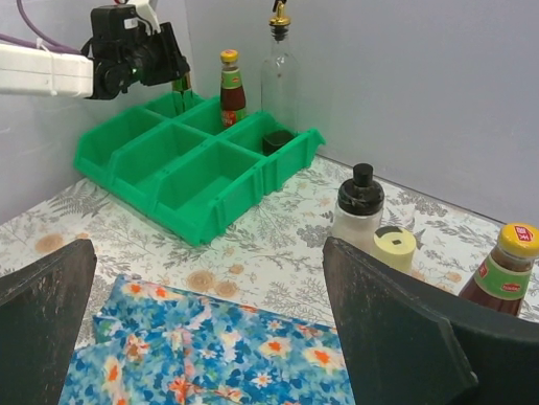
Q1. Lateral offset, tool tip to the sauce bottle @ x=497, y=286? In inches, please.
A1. Approximately 10.4 inches to the right.

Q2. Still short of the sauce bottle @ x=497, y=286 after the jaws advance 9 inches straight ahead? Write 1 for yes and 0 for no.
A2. 0

